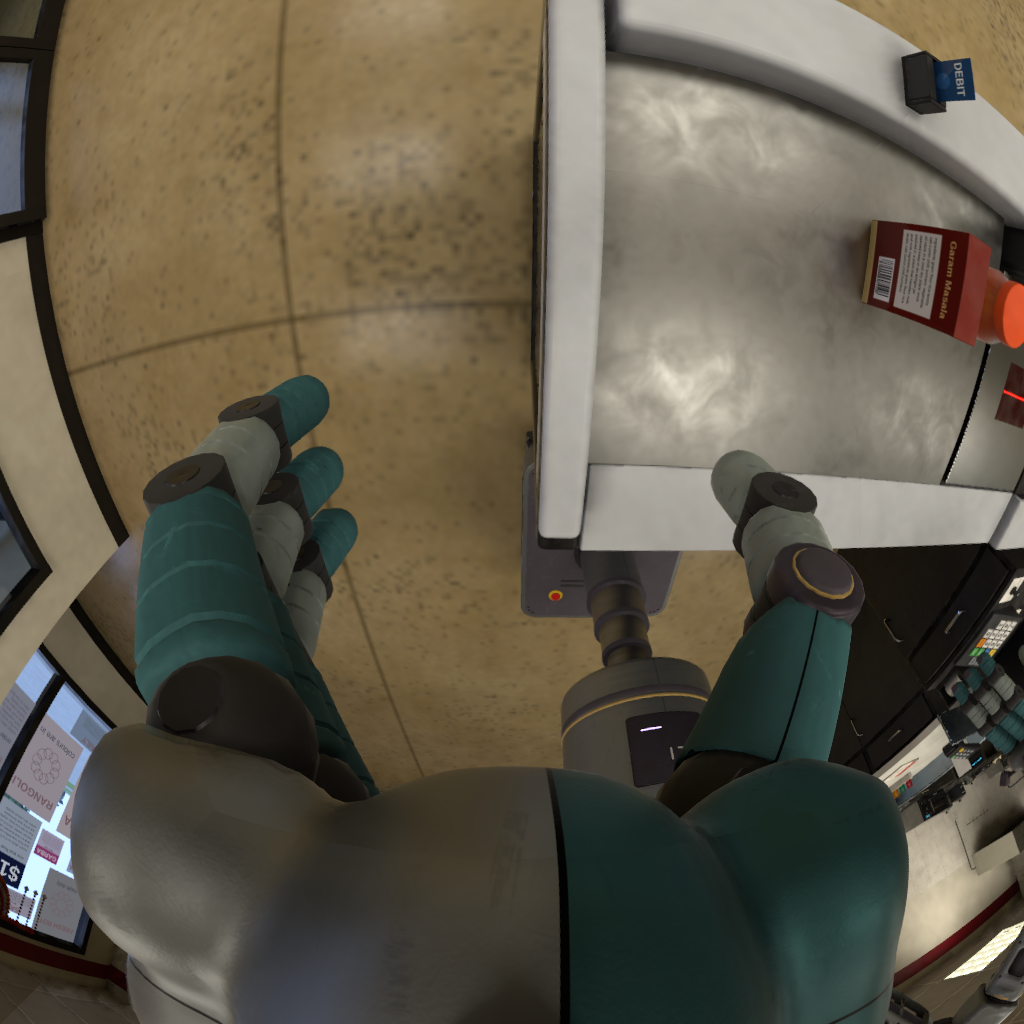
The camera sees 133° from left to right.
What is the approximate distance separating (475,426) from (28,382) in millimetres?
2079

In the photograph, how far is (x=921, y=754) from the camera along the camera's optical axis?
1368 millimetres

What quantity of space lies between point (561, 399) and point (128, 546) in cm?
268.3

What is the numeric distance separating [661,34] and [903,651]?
190.9 centimetres

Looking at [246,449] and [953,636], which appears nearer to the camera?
[246,449]

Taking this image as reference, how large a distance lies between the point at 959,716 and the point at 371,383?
2.903m

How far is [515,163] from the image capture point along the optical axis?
3.214 feet

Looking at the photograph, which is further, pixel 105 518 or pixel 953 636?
pixel 105 518

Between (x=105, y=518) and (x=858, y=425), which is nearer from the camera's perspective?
(x=858, y=425)

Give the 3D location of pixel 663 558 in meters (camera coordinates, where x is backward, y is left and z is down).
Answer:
(-1.400, -0.502, 0.154)

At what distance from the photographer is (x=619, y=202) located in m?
0.355

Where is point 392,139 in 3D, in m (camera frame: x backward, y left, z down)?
(-0.928, 0.347, -1.080)

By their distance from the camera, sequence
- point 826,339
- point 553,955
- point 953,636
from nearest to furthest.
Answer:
point 553,955
point 826,339
point 953,636

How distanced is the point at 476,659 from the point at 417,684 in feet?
1.465

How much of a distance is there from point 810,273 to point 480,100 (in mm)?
1105

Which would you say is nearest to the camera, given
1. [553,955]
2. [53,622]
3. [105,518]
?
[553,955]

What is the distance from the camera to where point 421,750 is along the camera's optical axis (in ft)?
9.346

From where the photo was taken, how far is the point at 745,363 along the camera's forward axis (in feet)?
1.450

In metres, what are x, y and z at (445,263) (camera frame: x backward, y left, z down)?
(-1.157, 0.197, -0.736)

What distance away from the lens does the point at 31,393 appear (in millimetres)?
1066

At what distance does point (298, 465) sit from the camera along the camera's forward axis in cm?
18.3

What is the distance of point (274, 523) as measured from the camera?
0.490 feet

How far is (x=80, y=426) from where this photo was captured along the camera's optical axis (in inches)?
55.33
